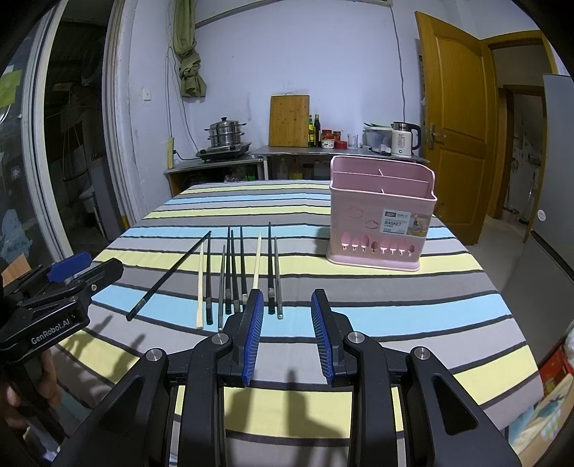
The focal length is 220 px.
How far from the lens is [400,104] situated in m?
1.363

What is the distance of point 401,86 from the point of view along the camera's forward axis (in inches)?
50.35

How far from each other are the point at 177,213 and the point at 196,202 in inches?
3.55

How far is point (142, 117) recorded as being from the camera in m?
1.031

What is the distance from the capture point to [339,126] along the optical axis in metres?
1.531

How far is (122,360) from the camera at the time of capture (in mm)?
167

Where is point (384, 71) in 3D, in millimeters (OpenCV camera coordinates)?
(800, -1359, 1241)

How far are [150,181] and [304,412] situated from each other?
1522 mm

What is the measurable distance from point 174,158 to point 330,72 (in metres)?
1.376

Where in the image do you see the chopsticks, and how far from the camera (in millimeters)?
(234, 280), 289 millimeters

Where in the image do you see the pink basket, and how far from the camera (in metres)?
(380,223), 0.265 metres

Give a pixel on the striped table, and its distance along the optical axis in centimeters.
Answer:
[394, 305], 22.8 centimeters

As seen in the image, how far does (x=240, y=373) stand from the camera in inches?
2.45

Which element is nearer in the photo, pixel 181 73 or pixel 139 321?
pixel 139 321

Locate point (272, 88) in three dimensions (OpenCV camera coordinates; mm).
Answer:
(-95, -1203, 1444)

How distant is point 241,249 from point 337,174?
18.9cm

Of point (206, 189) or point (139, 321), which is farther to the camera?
point (206, 189)

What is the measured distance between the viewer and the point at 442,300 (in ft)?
0.732

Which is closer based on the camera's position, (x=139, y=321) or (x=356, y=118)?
(x=139, y=321)

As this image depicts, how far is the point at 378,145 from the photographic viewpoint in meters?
1.392
